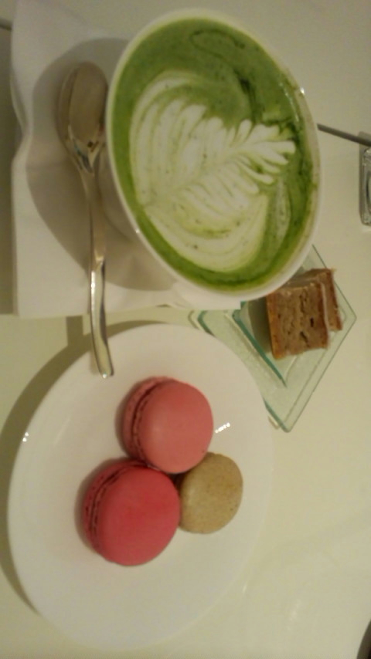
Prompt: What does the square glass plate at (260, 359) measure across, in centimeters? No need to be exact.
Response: Approx. 7 centimeters.

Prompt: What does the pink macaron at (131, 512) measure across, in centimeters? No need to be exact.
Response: Approx. 4 centimeters.

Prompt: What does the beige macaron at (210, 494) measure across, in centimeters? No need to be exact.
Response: Approx. 4 centimeters.

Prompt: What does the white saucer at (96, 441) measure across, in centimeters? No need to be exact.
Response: Approx. 14 centimeters.

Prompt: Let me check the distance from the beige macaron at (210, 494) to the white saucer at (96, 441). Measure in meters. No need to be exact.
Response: Approx. 0.06 meters.

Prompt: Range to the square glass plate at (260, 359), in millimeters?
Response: Approx. 337 millimeters.

